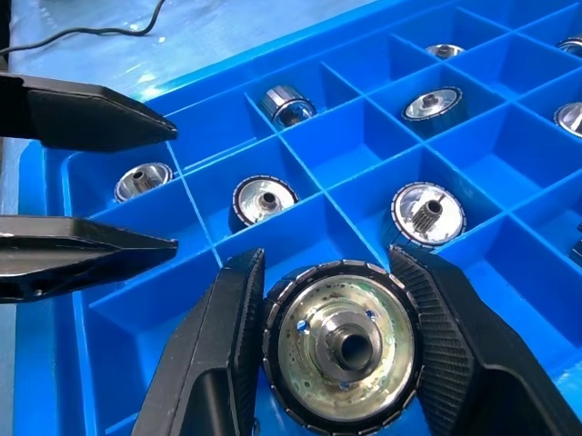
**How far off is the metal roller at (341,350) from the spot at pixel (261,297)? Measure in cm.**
Roughly 2.3 cm.

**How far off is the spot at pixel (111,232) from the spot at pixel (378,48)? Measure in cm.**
Roughly 21.8 cm.

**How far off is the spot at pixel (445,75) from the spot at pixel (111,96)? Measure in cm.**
Roughly 18.5 cm.

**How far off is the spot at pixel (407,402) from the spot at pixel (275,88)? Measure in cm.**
Roughly 19.3 cm.

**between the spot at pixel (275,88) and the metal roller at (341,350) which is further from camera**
The spot at pixel (275,88).

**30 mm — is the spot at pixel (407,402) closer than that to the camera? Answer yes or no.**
No.

